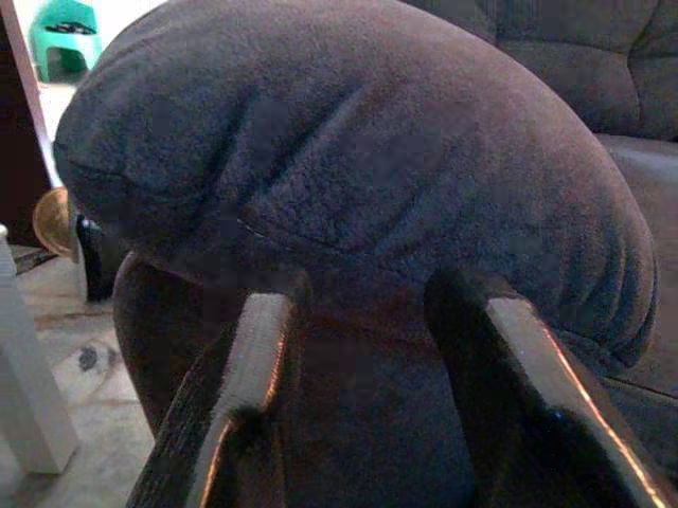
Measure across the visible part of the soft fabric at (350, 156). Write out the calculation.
True span ≈ 21.5 cm
Opposite edges: (80, 88), (648, 231)
Span in pixels = √((648 − 80)² + (231 − 88)²) = 586 px
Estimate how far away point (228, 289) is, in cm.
16.4
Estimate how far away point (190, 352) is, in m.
0.213
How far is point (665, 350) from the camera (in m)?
0.248
